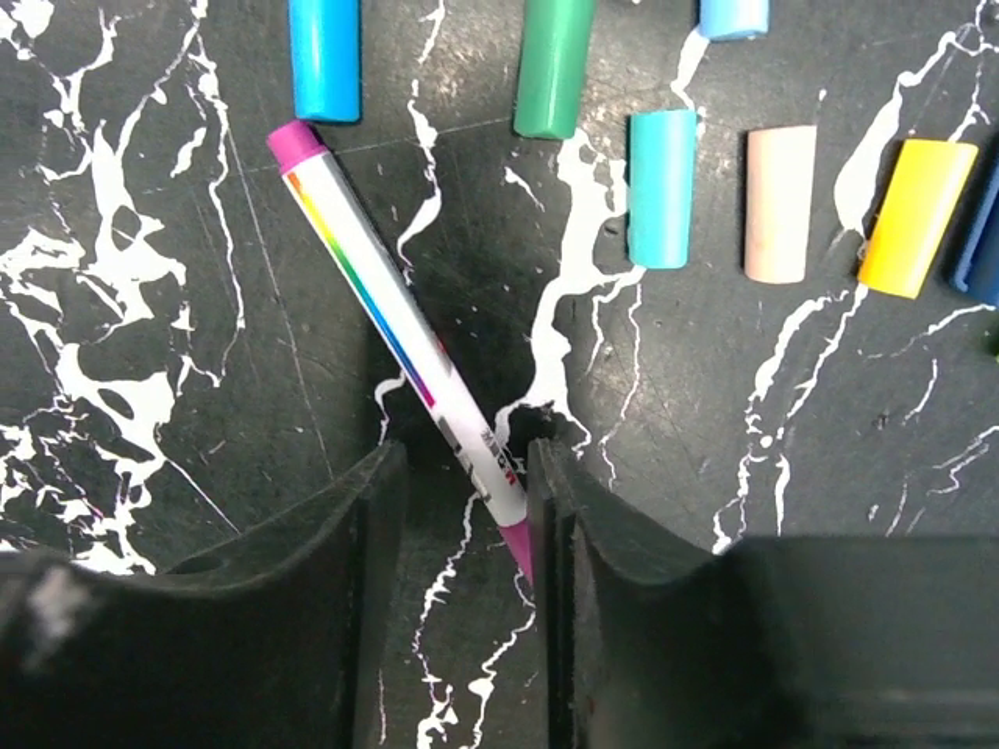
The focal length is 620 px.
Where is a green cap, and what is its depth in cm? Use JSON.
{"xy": [556, 24], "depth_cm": 10.9}
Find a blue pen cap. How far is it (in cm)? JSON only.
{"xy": [664, 136], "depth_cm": 11.7}
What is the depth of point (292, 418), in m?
0.15
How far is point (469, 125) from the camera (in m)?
0.12
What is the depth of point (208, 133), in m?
0.12
